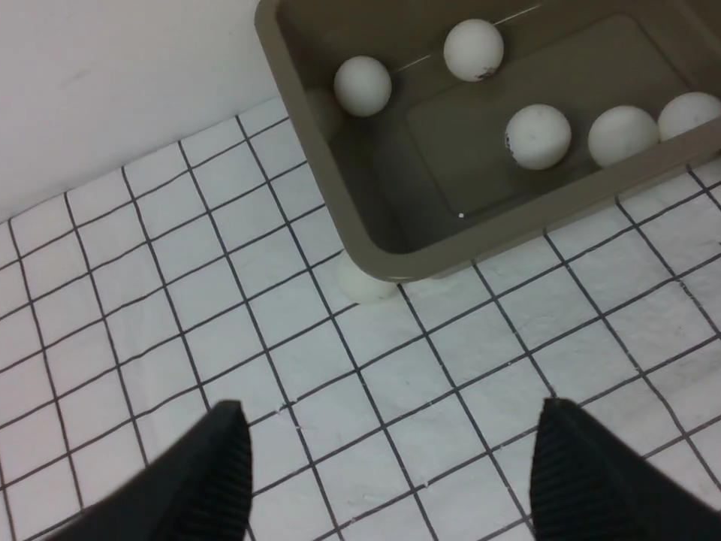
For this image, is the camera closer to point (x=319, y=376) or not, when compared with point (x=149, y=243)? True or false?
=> True
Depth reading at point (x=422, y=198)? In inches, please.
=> 17.6
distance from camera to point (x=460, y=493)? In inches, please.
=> 14.5
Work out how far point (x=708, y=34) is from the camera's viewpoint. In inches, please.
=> 17.6
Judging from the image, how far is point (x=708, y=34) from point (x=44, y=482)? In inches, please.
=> 20.3
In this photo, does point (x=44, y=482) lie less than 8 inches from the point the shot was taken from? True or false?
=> False
